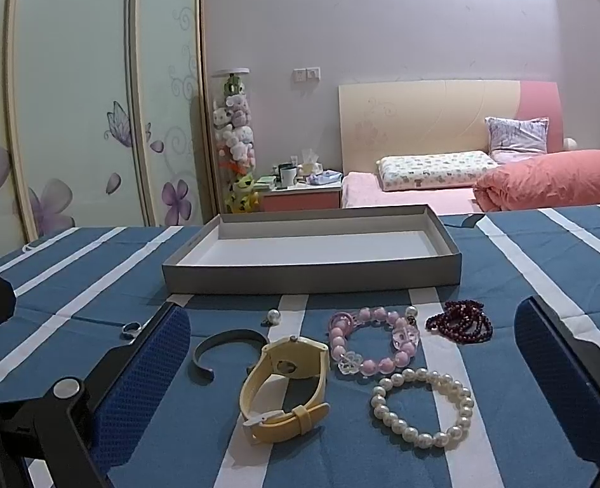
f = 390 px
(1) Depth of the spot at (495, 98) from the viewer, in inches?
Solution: Approx. 82.7in.
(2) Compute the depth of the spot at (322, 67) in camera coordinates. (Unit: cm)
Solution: Approx. 226.9cm.
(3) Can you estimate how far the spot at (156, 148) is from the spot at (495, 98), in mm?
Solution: Approx. 2010mm.
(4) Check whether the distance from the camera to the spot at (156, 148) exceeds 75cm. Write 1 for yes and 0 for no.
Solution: 1
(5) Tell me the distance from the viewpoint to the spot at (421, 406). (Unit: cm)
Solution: Approx. 23.7cm.
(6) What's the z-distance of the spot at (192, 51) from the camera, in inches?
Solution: Approx. 86.8in.
